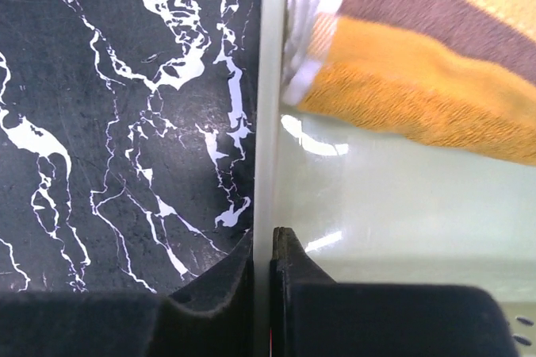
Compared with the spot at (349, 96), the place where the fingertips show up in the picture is lower.
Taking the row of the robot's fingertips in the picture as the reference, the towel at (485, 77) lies above it.
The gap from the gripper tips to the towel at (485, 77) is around 11.8 centimeters.
